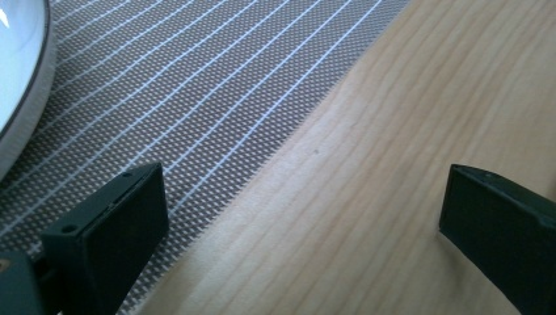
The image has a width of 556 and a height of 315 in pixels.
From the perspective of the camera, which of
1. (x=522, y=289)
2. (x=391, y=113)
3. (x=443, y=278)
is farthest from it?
(x=391, y=113)

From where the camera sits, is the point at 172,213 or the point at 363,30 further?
the point at 363,30

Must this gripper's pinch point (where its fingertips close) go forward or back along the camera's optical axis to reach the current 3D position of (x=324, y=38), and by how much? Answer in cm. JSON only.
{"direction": "forward", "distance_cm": 2.6}

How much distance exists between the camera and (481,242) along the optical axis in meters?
0.074

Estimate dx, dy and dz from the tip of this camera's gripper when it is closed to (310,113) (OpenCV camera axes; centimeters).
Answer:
(0.4, -2.6, 0.6)

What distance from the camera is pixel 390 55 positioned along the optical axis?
5.36 inches

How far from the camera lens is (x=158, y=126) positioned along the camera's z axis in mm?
114

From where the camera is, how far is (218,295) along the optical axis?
0.089 m

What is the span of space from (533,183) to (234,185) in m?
0.115

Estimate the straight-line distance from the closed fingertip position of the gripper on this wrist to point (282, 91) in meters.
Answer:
0.038

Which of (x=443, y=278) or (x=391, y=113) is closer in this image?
(x=443, y=278)

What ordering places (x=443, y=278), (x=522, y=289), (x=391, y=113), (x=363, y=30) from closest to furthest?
(x=522, y=289), (x=443, y=278), (x=391, y=113), (x=363, y=30)

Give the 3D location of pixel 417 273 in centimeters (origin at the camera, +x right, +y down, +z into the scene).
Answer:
(4.6, 3.8, 9.4)

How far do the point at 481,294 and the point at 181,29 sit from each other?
16.4cm

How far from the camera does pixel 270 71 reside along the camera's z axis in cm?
12.9

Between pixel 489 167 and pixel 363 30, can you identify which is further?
pixel 363 30

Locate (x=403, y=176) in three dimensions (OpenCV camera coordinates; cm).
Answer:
(4.8, 0.7, 10.9)

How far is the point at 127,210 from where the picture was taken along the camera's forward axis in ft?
0.220

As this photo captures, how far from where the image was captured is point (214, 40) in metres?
0.137

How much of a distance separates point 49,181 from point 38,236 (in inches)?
0.78

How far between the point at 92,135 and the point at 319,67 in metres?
0.099

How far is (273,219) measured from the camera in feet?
0.326

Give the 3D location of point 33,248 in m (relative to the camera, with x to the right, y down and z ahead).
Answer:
(-0.079, 0.029, 0.091)

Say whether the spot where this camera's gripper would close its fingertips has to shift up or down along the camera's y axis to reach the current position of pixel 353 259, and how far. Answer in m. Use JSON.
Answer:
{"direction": "down", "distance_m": 0.026}

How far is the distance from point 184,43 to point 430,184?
124 millimetres

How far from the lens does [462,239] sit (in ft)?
0.263
